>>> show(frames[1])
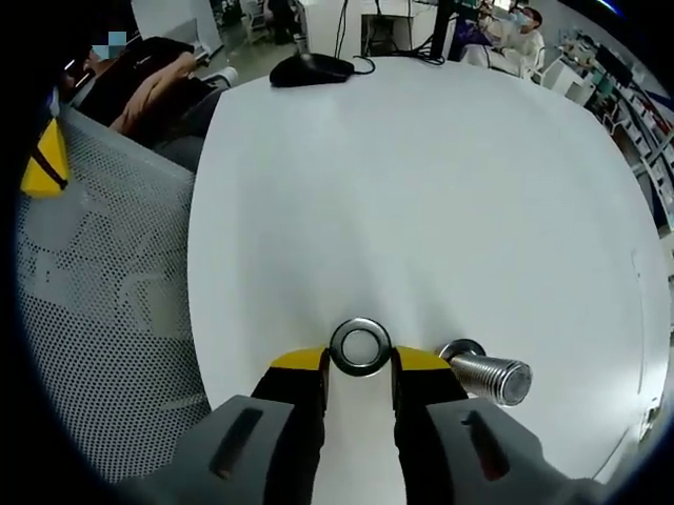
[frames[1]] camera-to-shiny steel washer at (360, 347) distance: 12 centimeters
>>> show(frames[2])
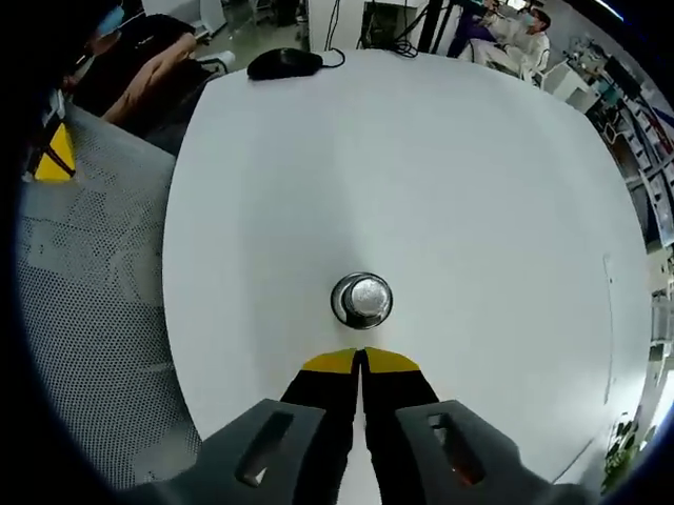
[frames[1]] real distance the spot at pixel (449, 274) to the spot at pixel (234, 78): 103 centimeters
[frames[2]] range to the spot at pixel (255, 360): 14 centimeters
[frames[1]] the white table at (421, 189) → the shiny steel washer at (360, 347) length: 12 centimeters
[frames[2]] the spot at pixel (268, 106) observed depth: 21 centimeters
